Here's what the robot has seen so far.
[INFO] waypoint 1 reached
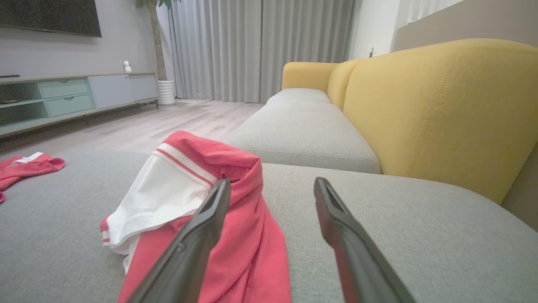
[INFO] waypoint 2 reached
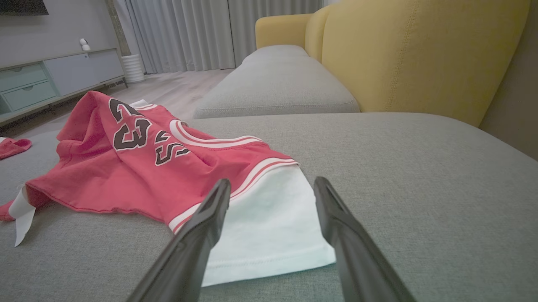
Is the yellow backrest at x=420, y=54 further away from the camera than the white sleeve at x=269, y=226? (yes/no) Yes.
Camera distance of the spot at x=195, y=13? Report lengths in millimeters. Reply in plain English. Looks like 3187 millimetres.
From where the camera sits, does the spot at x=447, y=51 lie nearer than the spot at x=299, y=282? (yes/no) No.
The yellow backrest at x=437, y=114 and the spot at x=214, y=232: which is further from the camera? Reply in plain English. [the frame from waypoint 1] The yellow backrest at x=437, y=114 sits farther back.
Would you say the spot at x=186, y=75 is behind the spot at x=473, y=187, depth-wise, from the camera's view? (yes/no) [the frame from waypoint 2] Yes.
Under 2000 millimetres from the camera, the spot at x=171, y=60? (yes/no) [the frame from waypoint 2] No.
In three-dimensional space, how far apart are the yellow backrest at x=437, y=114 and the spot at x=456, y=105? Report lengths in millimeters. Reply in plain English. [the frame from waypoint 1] Just about 40 millimetres.
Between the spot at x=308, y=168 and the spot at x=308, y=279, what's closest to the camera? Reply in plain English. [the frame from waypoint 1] The closer one is the spot at x=308, y=279.
